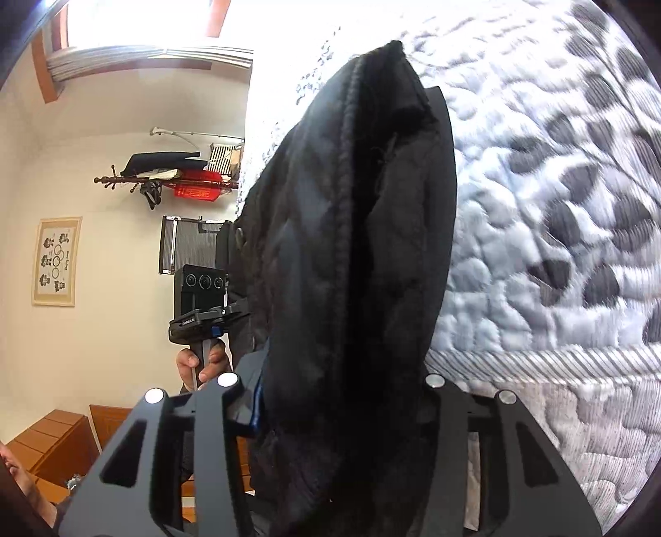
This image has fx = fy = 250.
**Out of the spot at (x=204, y=86) and the spot at (x=451, y=307), which is closer in?**
The spot at (x=451, y=307)

**distance camera the spot at (x=495, y=229)
No need to be exact.**
12 cm

**What is the depth value of the spot at (x=224, y=127)? No need to be exact.**
237 cm

